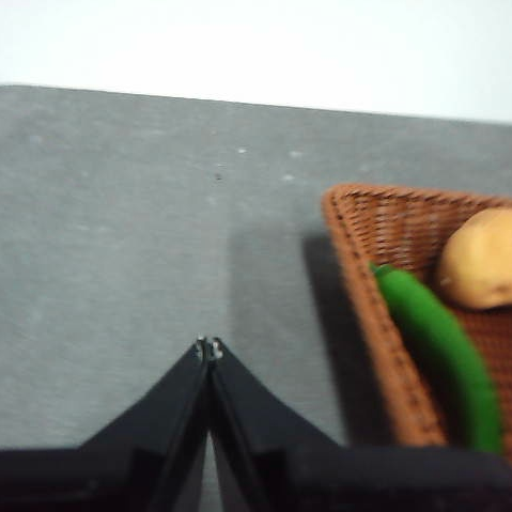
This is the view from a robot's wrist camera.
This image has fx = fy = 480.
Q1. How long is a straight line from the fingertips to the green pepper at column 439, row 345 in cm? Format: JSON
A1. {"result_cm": 18.2}

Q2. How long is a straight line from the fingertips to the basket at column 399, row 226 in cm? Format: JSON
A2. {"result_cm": 28.0}

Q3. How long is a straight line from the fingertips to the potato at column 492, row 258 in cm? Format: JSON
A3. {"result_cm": 24.7}

